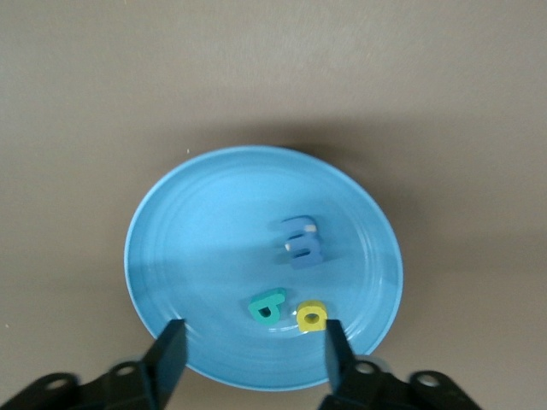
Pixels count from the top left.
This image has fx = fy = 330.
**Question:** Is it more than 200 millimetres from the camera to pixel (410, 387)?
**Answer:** no

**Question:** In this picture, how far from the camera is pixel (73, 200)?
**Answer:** Its depth is about 248 millimetres.

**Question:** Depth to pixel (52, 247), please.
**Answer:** It's about 264 millimetres away.

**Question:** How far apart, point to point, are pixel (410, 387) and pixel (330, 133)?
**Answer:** Roughly 157 millimetres in a straight line.

